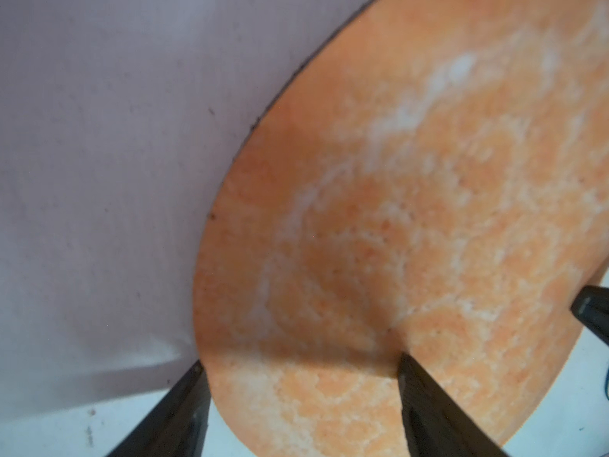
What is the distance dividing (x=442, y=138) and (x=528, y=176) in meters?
0.030

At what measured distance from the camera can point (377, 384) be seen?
102 mm

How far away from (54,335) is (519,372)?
179 millimetres

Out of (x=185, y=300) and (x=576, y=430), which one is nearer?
(x=185, y=300)

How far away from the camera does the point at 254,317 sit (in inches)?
3.21

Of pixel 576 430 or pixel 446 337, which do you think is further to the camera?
pixel 576 430

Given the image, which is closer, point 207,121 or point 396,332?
point 207,121

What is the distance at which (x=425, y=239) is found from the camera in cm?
7.7

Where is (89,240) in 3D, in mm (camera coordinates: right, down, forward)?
(-57, 3, 68)

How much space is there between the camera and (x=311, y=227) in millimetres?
73

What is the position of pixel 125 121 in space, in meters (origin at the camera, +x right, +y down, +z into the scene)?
(-0.042, -0.024, 0.061)

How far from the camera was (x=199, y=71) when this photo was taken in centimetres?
6.1

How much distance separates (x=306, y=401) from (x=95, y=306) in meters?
0.077

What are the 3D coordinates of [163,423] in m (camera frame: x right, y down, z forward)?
(-0.036, 0.046, 0.066)

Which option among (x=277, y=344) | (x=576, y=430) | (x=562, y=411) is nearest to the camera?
(x=277, y=344)

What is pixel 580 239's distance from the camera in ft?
0.298

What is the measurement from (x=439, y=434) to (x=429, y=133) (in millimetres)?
72

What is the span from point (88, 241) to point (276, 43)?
68 mm

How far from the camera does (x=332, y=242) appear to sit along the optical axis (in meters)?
0.075

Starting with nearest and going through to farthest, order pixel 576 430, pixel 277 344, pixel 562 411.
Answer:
pixel 277 344 < pixel 562 411 < pixel 576 430

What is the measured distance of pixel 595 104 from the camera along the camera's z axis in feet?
0.214

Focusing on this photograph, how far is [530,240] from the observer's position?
0.083 m

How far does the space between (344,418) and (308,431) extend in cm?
1.6
